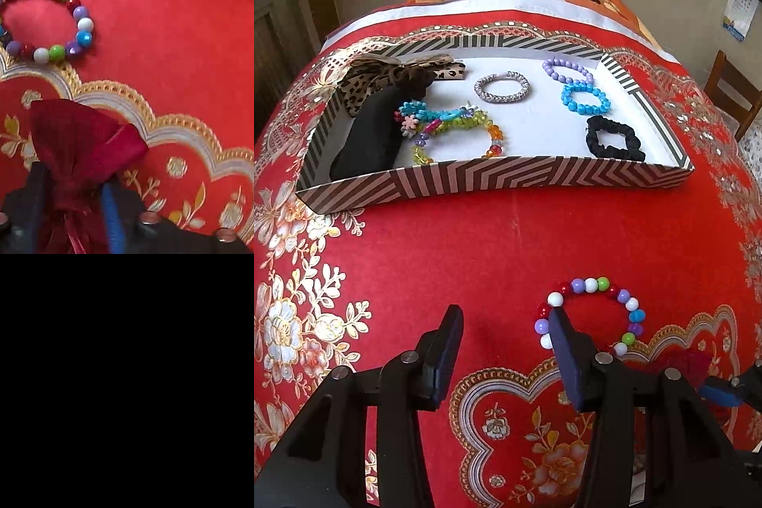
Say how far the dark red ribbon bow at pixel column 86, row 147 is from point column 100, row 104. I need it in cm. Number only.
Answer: 3.6
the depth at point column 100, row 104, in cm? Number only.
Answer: 13.7
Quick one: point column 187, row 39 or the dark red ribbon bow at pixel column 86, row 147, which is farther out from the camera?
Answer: point column 187, row 39
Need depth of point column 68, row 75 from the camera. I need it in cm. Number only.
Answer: 13.8
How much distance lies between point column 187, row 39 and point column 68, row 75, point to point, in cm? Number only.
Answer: 7.8
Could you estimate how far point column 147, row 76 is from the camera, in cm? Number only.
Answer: 14.4
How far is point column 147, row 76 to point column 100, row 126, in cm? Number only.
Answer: 4.9
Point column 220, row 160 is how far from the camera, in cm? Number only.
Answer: 14.1
